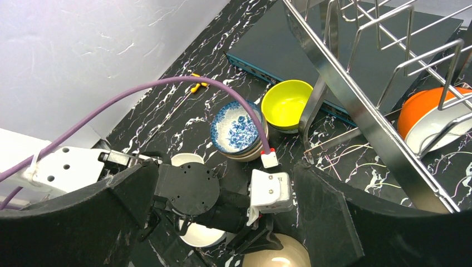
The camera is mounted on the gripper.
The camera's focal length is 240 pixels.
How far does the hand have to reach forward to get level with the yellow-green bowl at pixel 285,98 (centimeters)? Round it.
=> 32
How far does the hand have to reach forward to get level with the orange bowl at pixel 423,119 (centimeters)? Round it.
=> 16
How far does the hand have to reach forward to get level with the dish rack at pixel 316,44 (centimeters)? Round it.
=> 6
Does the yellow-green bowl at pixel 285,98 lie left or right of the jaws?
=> right
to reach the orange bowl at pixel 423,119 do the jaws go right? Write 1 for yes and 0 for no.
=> 1
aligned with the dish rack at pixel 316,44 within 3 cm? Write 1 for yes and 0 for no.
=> 0
